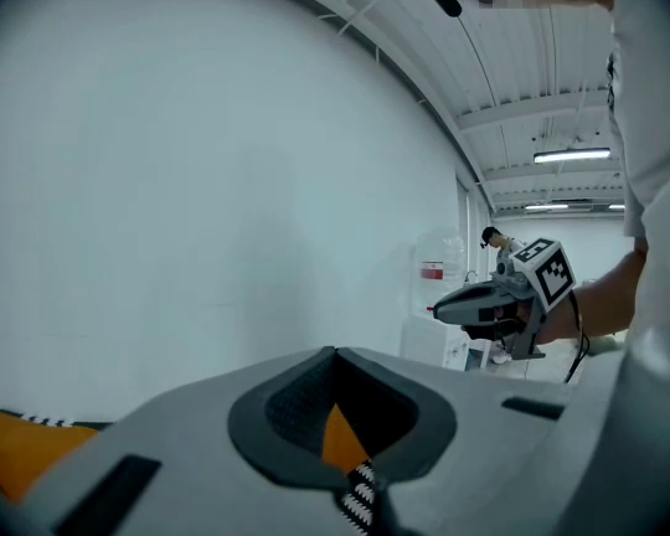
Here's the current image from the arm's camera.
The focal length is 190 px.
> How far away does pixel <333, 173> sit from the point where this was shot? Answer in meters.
0.80 m
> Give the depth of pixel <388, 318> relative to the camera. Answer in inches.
44 in
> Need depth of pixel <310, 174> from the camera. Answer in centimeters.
72 cm
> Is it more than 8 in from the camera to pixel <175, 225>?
yes
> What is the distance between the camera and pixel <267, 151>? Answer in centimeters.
60 cm
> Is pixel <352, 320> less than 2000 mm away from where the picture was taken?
yes
